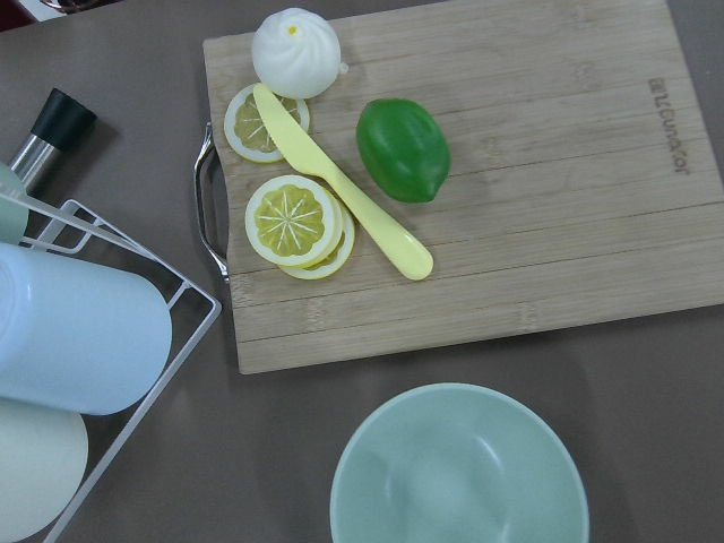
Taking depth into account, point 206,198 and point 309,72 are 112 millimeters apart.
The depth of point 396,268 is 342 millimeters.
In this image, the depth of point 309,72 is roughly 342 millimeters.
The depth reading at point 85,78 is 391 millimeters.
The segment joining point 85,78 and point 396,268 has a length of 274 millimeters.
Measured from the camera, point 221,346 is 354 millimeters away.
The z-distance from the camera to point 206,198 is 371 millimeters.
